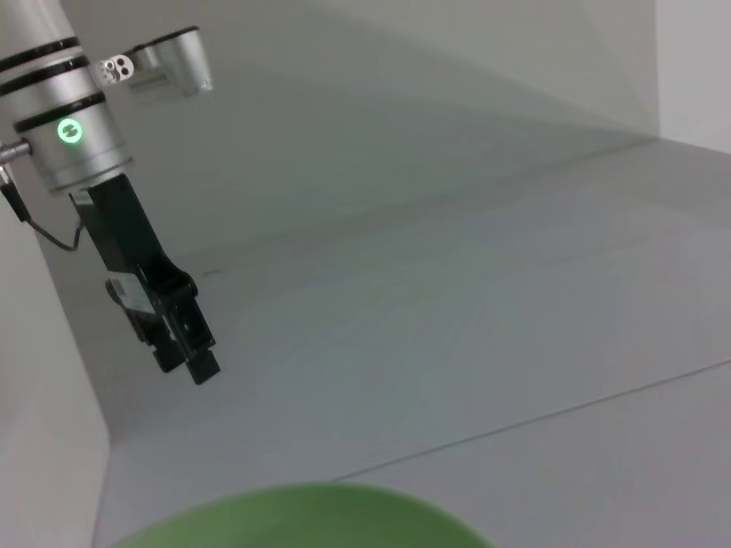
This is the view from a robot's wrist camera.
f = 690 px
Seen from the camera, which is farther off, the spot at column 495, row 364 or the spot at column 90, row 126? Tell me briefly. the spot at column 495, row 364
Seen from the camera, which is farther off, the spot at column 537, row 321 or the spot at column 633, row 75? Tell me briefly. the spot at column 633, row 75
Seen from the camera, which is farther off, the spot at column 607, row 168 or the spot at column 600, row 399? Tell me briefly. the spot at column 607, row 168
Can you estimate how far the spot at column 537, row 321 is from the spot at column 90, row 126, in millimeters? Tell me briefly. roughly 558 mm
Estimate the camera's range to the spot at column 625, row 32. Answer in millimeters. Tell me briefly. It's roughly 1211 mm from the lens.
How far apart, point to point, are the spot at column 607, row 168 and the spot at column 600, row 399, in millimeters? Tell me briefly. Estimated: 681 mm.
